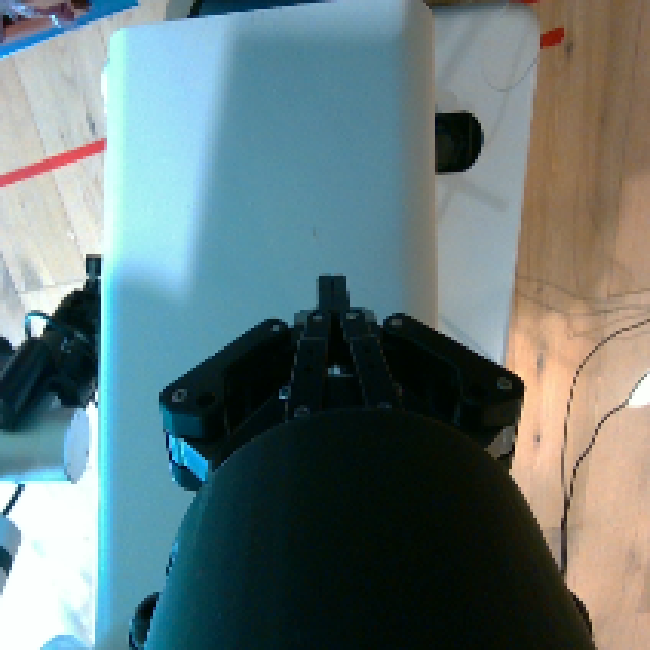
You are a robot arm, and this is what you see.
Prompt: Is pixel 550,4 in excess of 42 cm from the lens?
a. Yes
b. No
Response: a. Yes

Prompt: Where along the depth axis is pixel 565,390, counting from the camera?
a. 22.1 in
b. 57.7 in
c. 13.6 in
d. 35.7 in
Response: d. 35.7 in

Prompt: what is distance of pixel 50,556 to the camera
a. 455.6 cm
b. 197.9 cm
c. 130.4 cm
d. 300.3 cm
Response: c. 130.4 cm

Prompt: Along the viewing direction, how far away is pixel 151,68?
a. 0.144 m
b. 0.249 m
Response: b. 0.249 m

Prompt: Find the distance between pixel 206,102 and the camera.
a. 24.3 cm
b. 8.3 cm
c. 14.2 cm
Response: a. 24.3 cm

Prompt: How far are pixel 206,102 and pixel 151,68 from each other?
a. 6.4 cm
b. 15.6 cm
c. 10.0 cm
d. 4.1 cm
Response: d. 4.1 cm

